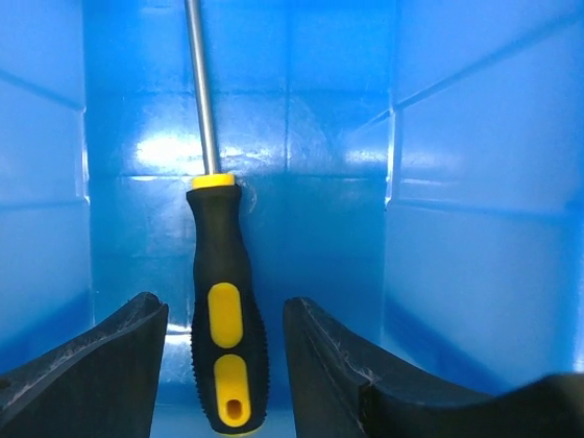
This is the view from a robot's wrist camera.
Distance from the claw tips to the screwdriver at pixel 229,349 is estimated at 25 mm.
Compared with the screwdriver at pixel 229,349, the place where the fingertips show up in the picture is higher.
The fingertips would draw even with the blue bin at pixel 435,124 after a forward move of 44 mm.
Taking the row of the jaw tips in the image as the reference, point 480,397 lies below it.
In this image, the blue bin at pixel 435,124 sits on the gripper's right.
